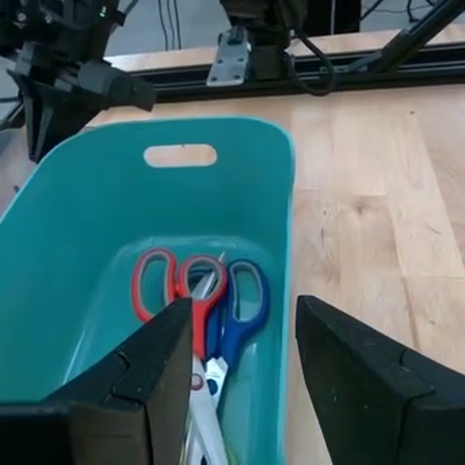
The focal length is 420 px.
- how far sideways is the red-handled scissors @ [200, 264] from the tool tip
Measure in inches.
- 0.5 inches to the left
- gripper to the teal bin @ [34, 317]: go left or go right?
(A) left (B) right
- A
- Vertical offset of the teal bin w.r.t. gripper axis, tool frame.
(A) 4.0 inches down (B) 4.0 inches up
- A
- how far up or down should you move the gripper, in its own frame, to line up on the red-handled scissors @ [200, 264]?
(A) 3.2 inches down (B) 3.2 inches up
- A
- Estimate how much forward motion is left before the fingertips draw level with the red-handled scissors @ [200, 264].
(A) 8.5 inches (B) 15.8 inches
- A
